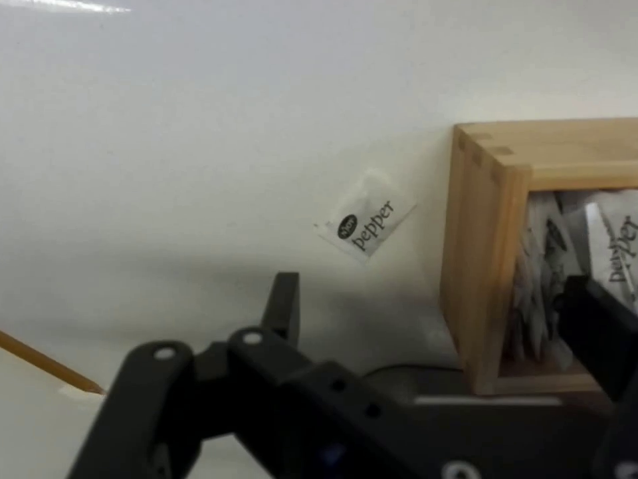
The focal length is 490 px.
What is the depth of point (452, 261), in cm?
20.5
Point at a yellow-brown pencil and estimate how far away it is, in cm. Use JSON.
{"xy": [1, 337], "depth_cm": 23.7}
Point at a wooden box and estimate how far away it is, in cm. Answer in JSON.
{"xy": [480, 252], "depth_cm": 16.8}
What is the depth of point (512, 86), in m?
0.192
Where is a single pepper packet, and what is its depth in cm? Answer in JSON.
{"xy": [365, 222], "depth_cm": 21.6}
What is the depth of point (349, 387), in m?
0.090
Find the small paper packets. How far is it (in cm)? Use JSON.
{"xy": [619, 246], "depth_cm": 14.1}
